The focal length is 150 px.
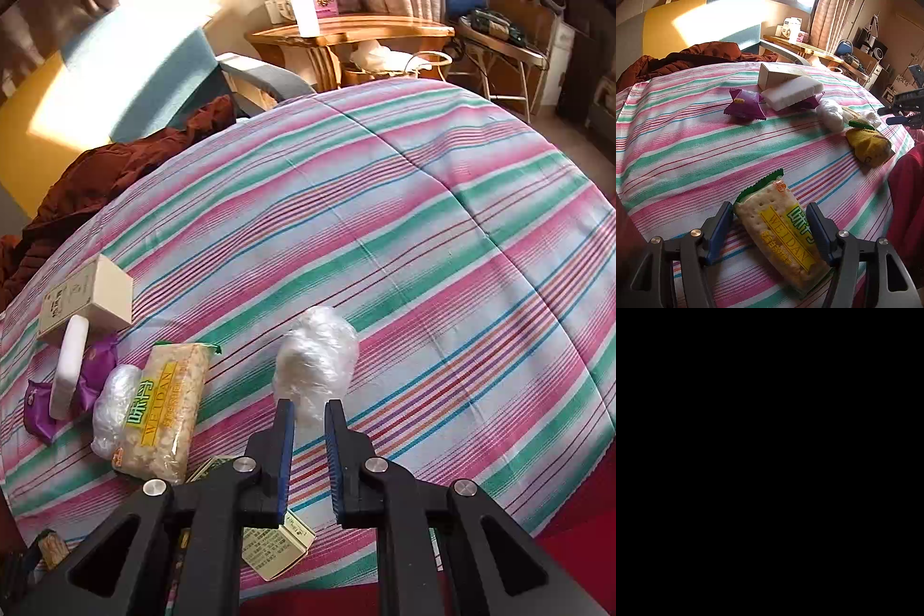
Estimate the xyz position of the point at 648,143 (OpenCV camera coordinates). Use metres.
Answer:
(-0.157, -0.018, 0.139)

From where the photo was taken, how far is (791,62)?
675 millimetres

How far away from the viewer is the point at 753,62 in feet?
1.283

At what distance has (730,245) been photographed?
98mm

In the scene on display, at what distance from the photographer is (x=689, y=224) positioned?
0.100m

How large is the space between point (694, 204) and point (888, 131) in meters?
0.494

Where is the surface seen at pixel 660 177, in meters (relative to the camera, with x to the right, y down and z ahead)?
(-0.114, 0.022, 0.118)

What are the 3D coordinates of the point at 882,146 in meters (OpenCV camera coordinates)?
(0.160, -0.015, 0.163)

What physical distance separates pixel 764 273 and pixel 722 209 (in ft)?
0.208

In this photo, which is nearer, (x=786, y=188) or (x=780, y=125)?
(x=786, y=188)

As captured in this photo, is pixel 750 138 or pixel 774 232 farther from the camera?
pixel 750 138

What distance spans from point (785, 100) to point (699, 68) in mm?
272

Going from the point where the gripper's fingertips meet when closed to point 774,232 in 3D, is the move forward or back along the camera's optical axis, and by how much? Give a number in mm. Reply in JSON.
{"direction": "back", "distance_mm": 35}

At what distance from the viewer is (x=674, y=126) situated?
16.5cm

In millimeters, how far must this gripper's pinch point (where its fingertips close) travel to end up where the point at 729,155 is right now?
68

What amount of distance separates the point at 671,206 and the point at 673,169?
4.1cm

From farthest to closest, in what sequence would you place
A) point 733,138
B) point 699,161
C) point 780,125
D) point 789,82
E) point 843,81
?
point 843,81 → point 789,82 → point 780,125 → point 733,138 → point 699,161

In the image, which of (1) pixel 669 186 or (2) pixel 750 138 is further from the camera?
(2) pixel 750 138

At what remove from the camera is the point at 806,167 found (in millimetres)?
169

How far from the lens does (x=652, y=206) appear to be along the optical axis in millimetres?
98

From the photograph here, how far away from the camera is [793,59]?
635 mm

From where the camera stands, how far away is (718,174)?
13.9 cm

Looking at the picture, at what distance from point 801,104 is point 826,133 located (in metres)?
0.067

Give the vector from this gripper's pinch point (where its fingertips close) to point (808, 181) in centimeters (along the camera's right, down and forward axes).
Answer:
(4.3, -1.4, 2.8)

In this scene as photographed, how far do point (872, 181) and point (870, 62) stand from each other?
218.4 centimetres

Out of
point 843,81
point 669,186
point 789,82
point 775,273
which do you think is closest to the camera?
point 775,273

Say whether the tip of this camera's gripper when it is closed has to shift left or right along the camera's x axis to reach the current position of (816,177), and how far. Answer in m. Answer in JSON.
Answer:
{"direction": "right", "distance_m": 0.055}
